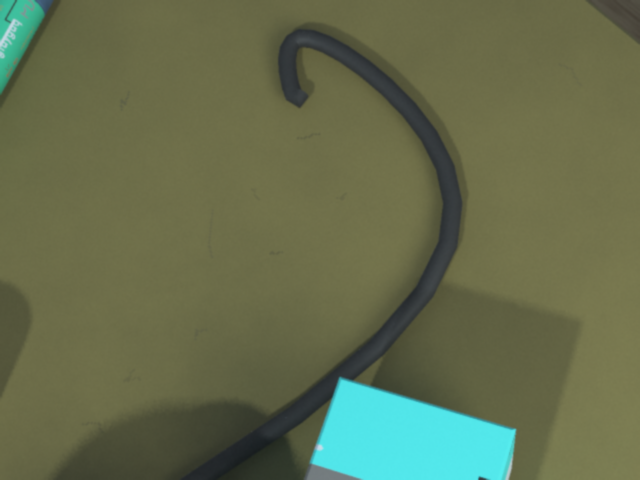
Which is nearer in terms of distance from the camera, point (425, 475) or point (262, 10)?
point (425, 475)

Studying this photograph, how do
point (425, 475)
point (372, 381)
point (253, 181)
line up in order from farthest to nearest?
point (253, 181) → point (372, 381) → point (425, 475)

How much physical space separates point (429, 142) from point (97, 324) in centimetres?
11.9

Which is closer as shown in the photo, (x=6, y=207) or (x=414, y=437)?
(x=414, y=437)

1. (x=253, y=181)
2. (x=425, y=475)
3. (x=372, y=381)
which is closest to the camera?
(x=425, y=475)

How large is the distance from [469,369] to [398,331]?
2.4cm

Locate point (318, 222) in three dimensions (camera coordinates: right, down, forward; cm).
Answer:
(0.0, -0.6, 43.5)

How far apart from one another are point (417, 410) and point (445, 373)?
0.05 meters

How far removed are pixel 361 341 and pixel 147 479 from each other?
0.08 metres

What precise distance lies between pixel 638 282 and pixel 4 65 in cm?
21.7

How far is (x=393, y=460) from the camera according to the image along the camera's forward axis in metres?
0.35

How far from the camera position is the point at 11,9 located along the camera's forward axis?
459mm

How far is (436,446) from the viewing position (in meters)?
0.35

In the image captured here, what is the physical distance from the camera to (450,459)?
0.35 meters

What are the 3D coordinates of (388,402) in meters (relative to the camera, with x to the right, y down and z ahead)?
(0.018, 0.043, 0.362)

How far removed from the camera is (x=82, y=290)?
0.43 metres

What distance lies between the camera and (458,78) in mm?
452

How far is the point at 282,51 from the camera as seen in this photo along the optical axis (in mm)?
456

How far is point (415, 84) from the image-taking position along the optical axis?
17.80 inches

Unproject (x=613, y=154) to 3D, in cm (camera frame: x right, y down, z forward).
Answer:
(9.3, -2.7, 43.5)

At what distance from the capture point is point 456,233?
423 mm

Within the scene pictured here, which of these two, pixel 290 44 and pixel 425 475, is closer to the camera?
pixel 425 475

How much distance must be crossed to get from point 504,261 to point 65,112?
0.508 ft
